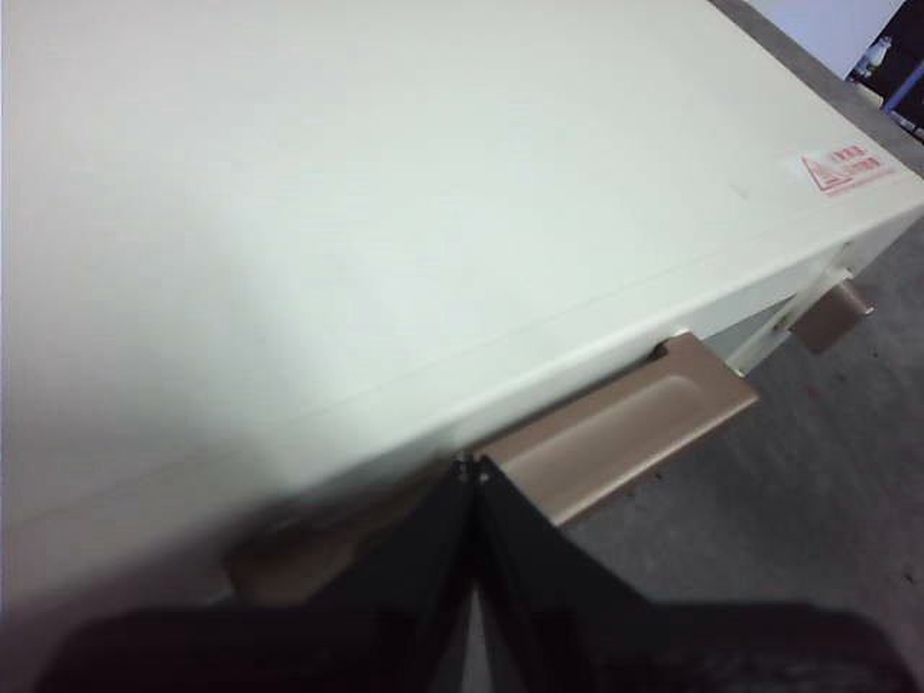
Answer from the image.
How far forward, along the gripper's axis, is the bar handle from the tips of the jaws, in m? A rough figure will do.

0.04

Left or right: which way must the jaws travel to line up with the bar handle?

right

